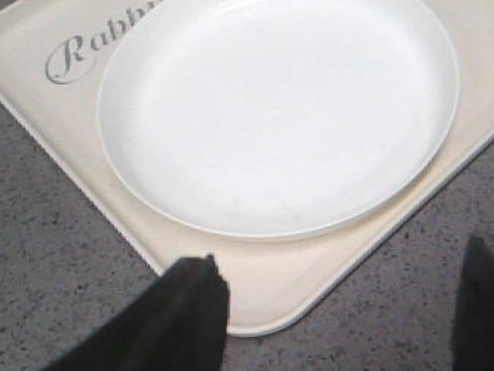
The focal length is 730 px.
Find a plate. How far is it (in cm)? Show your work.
Position in the image: (275, 101)
Endpoints: (100, 99), (457, 99)
Size in the image = 457 − 100 = 357 px
True size ≈ 18.0 cm
Distance = focal length × true size / size in the image = 730 × 18.0 / 357 = 36.8 cm
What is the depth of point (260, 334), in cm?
31.0
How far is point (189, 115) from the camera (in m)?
0.38
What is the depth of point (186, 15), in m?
0.41
